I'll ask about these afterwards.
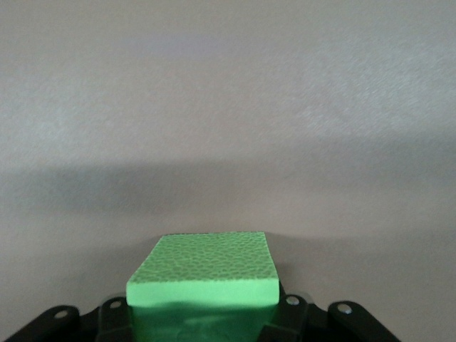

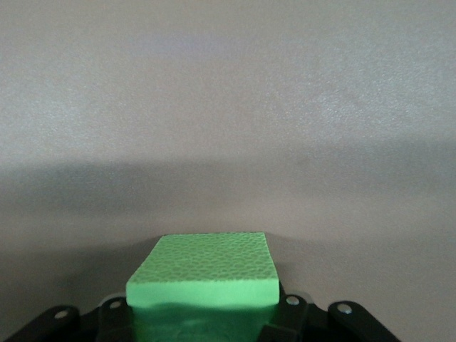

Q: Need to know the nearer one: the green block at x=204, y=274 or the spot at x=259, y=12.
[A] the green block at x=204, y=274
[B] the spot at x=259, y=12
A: A
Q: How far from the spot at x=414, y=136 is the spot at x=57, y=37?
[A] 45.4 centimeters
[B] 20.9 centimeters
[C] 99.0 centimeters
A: B
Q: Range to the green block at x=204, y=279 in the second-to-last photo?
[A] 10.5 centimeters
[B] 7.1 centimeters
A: A
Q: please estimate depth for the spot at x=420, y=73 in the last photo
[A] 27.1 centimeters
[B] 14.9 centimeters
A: B
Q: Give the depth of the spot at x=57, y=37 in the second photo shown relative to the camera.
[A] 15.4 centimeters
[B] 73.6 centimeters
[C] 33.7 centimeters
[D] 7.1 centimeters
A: A
